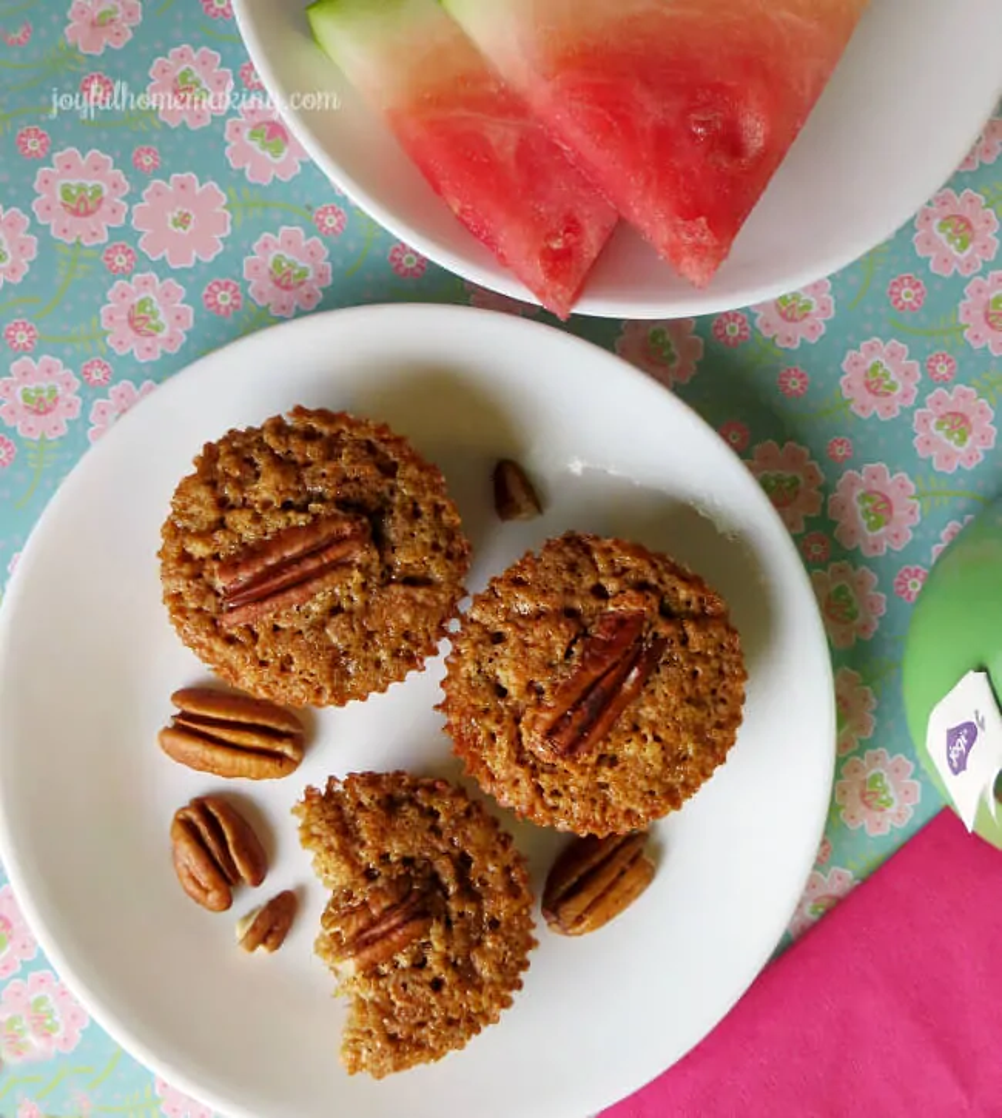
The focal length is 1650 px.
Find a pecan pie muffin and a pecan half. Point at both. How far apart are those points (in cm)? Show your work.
Pecan pie muffin: pixel (312, 559), depth ≈ 35.9 cm
Pecan half: pixel (287, 568), depth ≈ 36.0 cm
Difference across the image ≈ 0.6 cm
Depth difference = 36.0 - 35.9 = 0.1 cm
Straight-line distance = √(difference across the image² + depth difference²) = √(0.6² + 0.1²) = 0.6 cm
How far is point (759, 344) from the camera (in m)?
0.397
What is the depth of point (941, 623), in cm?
36.8
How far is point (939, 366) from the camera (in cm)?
39.8
